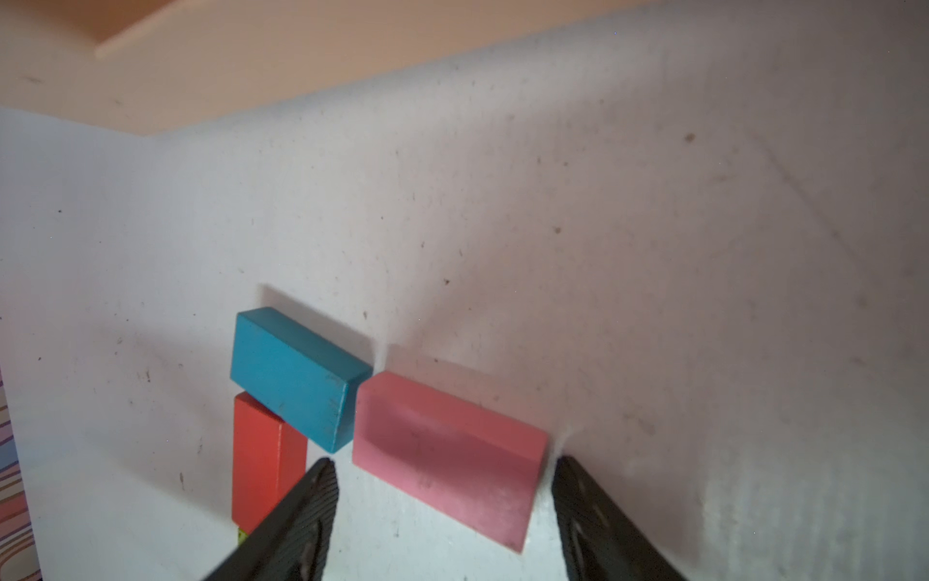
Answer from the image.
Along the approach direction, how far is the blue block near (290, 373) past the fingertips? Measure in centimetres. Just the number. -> 3.5
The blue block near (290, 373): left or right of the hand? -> left
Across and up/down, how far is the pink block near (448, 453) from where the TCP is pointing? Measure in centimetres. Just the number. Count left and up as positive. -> [+0.1, +0.3]
